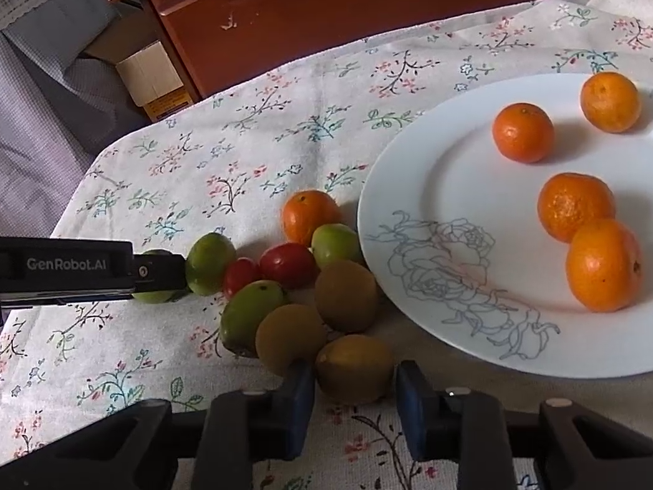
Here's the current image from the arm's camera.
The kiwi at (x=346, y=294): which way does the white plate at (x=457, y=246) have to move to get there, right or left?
Left.
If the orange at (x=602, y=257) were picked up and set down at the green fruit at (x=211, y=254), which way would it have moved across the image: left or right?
Left.
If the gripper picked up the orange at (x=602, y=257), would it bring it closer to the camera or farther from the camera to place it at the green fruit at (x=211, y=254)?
Farther.
